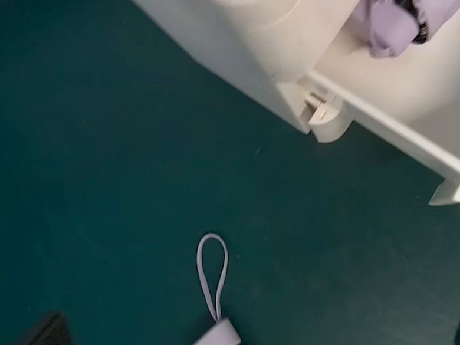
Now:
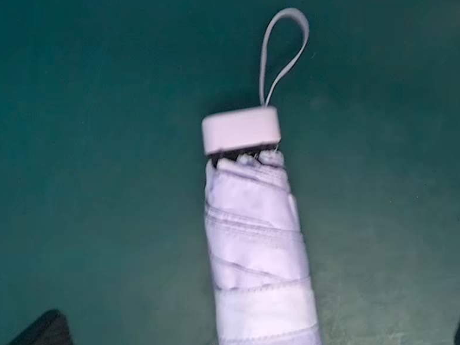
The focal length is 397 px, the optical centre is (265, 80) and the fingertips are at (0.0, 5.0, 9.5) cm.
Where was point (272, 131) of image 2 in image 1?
[231, 339]
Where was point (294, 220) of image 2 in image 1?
out of view
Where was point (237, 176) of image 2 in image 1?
out of view
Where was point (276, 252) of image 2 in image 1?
out of view
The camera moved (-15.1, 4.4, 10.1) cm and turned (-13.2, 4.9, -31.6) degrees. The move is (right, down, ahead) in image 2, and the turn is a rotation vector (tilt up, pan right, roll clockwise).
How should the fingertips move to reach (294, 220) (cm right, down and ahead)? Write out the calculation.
In image 1: out of view, so can't triangulate
Estimated depth ≈ 26.1 cm
Right of the camera ≈ 1.9 cm
Down from the camera ≈ 8.6 cm
From the fingertips = (right, down, depth) − fingertips = (1.9, 8.6, 26.1) − (0.0, 5.0, 9.5) = (1.9, 3.6, 16.6) cm
Would closing now pinch that exact spot? no
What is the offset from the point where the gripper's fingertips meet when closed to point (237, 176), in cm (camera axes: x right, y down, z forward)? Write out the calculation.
In image 1: out of view, so can't triangulate
Estimated depth ≈ 25.9 cm
Right of the camera ≈ -1.8 cm
Down from the camera ≈ 5.8 cm
From the fingertips = (right, down, depth) − fingertips = (-1.8, 5.8, 25.9) − (0.0, 5.0, 9.5) = (-1.8, 0.8, 16.4) cm
Would closing now pinch that exact spot? no
